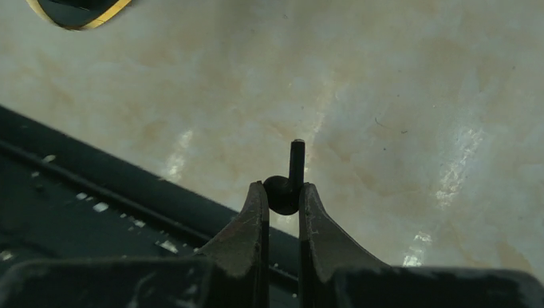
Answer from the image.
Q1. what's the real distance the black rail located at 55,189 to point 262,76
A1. about 0.193 m

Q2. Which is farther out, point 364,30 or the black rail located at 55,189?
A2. the black rail located at 55,189

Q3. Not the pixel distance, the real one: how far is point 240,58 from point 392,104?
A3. about 0.102 m

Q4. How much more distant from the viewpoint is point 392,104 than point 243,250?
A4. about 0.124 m

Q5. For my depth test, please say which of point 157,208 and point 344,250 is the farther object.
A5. point 157,208

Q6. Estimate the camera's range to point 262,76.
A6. about 0.225 m

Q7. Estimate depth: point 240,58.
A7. about 0.227 m

